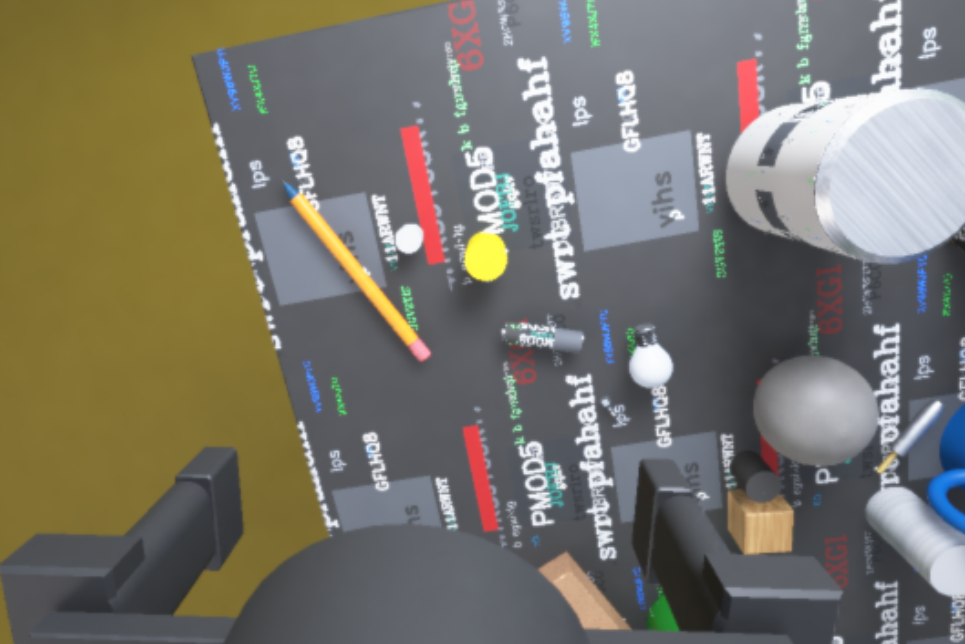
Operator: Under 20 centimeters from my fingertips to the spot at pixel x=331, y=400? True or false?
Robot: False.
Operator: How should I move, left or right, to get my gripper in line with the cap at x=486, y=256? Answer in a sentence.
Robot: The answer is right.
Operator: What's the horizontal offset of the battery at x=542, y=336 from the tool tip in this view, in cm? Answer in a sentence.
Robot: It's 5.0 centimeters to the right.
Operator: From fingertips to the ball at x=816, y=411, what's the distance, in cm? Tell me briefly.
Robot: Looks like 27.3 centimeters.
